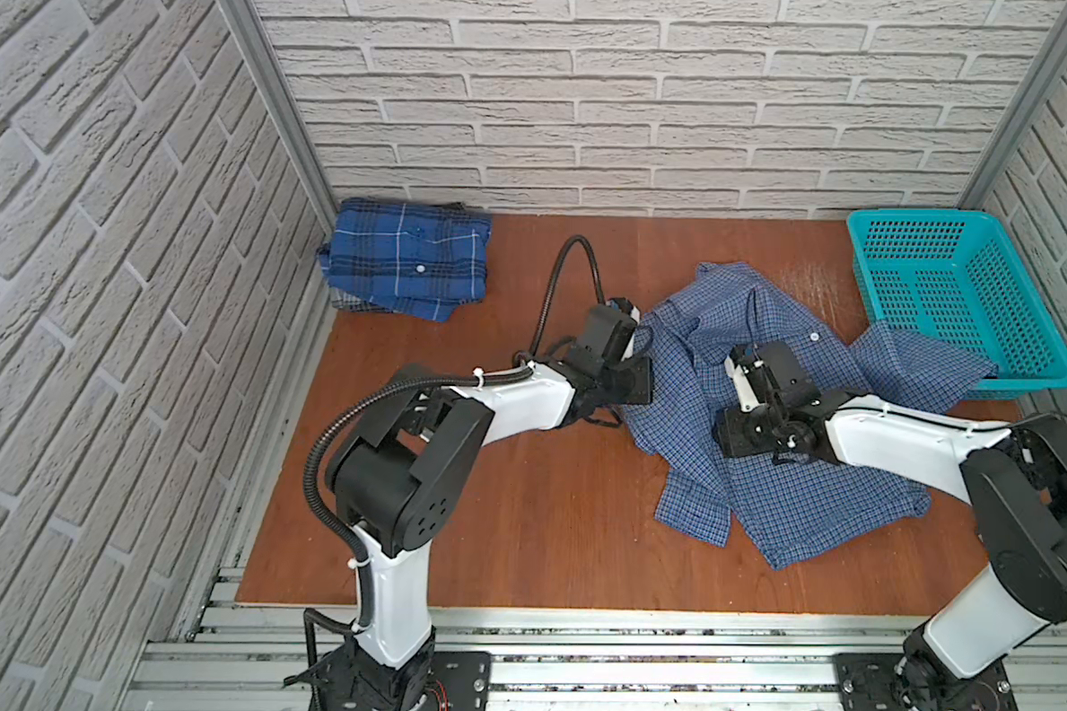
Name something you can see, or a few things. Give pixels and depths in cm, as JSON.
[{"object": "folded dark blue plaid shirt", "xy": [373, 255], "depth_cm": 105.3}]
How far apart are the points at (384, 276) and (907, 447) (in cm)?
79.7
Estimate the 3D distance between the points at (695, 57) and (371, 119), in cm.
55.4
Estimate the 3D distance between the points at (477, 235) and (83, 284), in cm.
53.9
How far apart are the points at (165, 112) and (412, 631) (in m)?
0.675
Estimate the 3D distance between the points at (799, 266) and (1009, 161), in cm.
39.2
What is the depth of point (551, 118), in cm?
110.7
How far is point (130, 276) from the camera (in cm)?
73.7
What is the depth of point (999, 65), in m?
1.043
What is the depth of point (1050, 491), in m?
0.536
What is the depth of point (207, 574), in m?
0.873
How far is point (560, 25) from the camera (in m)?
0.983
